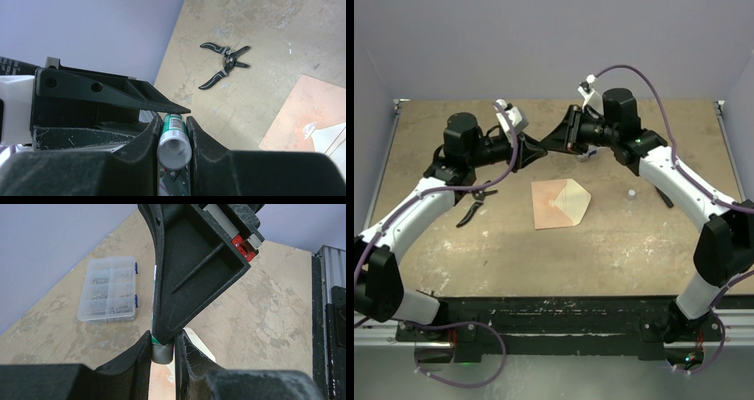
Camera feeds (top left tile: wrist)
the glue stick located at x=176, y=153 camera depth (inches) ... 3.9
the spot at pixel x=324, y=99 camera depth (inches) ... 11.0
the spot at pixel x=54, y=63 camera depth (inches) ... 6.0
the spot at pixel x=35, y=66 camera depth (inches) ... 8.1
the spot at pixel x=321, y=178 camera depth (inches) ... 1.2
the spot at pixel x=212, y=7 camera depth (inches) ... 19.6
